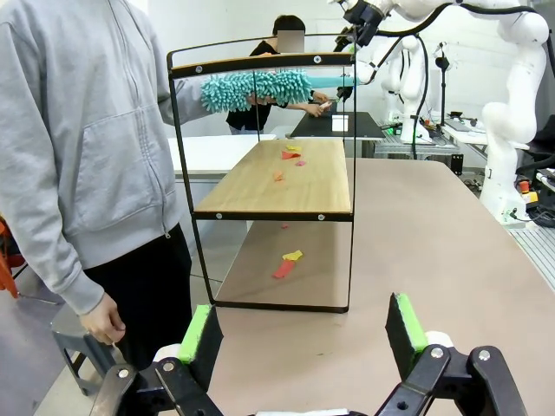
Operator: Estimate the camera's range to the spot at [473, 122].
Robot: Around 92.2in.
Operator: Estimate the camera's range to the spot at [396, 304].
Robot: Around 5.0in.
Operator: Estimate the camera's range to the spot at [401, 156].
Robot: Around 79.2in.
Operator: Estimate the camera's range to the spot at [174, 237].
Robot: Around 28.3in.
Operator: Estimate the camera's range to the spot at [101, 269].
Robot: Around 21.3in.
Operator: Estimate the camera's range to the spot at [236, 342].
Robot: Around 15.5in.
